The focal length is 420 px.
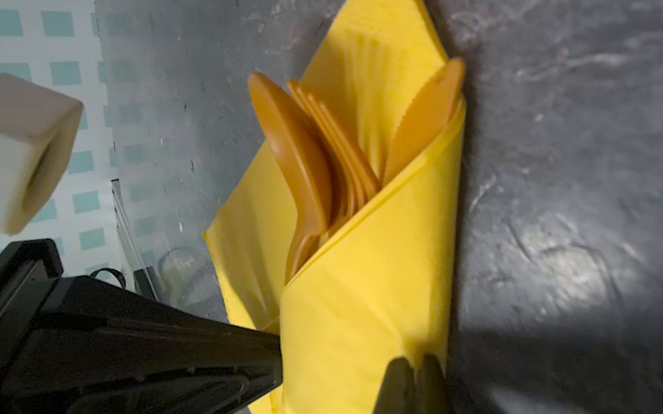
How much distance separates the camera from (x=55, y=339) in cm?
15.9

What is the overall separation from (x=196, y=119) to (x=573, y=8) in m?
0.216

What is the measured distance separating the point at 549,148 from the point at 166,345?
0.147m

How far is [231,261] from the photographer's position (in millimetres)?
216

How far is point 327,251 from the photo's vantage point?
10.9 cm

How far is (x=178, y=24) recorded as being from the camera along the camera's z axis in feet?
0.779

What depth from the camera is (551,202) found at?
64mm

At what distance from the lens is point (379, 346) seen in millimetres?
104

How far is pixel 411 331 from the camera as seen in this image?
94 millimetres

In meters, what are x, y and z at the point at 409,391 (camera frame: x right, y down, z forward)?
(0.017, 0.035, 0.090)

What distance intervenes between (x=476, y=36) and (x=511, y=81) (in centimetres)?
1.1

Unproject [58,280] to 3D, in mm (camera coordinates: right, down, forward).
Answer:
(-95, 23, 181)

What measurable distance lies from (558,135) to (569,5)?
0.72 inches

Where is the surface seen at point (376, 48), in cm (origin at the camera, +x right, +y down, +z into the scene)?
(1.0, -3.2, 8.8)

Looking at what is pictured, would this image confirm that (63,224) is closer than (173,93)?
No

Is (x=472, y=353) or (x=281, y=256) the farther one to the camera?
(x=281, y=256)

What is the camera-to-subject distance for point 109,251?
76.7 cm

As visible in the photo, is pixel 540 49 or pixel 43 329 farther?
pixel 43 329

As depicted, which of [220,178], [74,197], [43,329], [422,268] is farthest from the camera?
[74,197]

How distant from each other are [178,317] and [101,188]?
0.612 m

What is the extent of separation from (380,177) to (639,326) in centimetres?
5.5

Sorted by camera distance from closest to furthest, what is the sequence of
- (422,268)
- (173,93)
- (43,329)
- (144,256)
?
(422,268), (43,329), (173,93), (144,256)

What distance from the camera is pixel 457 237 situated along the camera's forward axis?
0.085 meters
